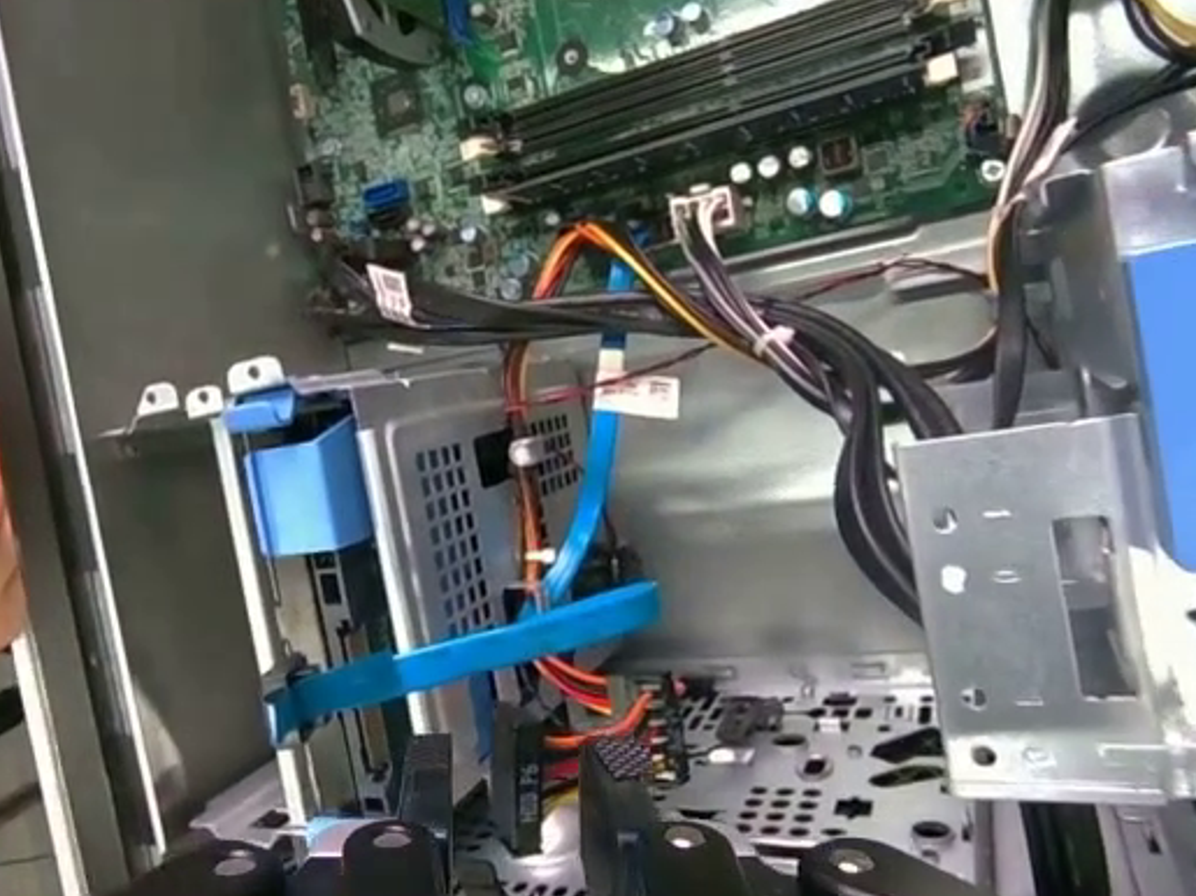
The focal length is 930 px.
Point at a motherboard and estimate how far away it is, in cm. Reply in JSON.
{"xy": [537, 40], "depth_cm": 32.8}
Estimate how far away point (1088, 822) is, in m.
0.16
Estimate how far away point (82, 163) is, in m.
0.27
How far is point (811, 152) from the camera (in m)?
0.29
